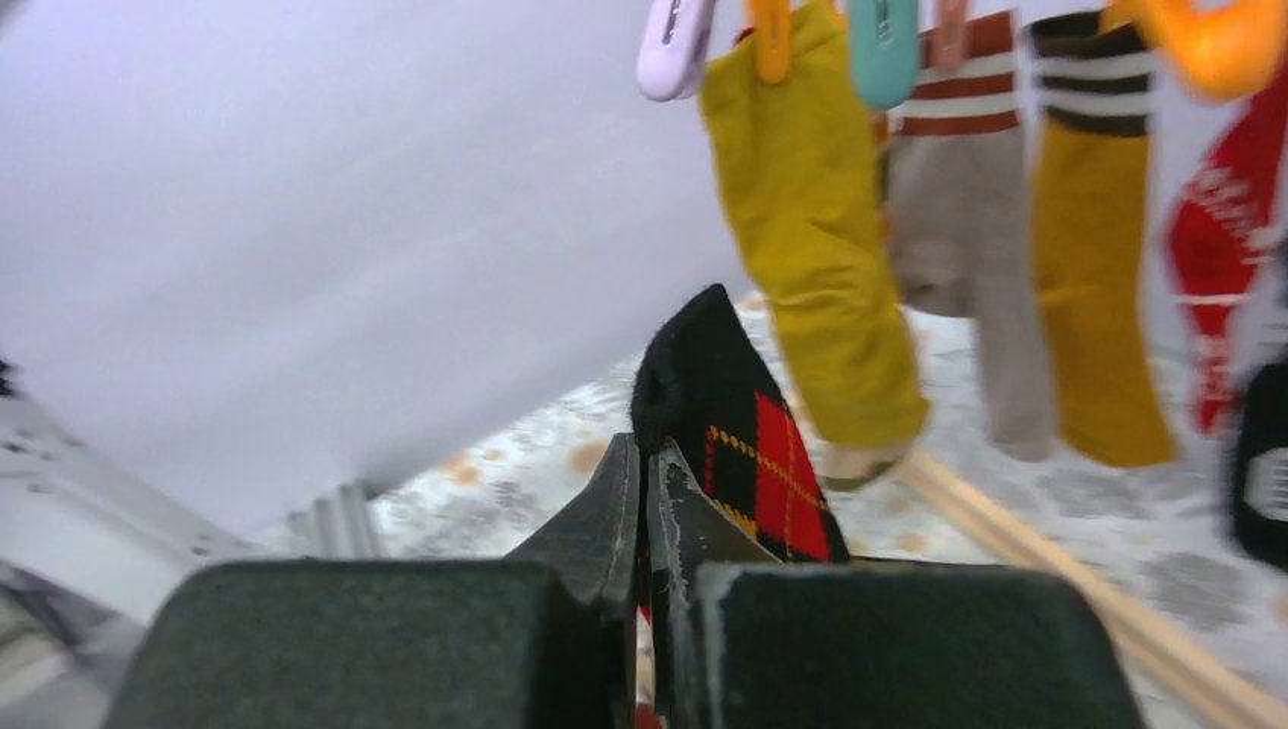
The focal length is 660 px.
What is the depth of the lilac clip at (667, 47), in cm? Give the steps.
Actual size ≈ 1.7 cm
Edge pixels: (642, 43), (704, 54)
Apparent size = √((704 - 642)² + (54 - 43)²) = 63 px
Distance = focal length × actual size / apparent size = 660 × 1.7 / 63 = 17.8 cm
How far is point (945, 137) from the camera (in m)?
0.359
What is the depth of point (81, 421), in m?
0.612
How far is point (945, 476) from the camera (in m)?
0.505
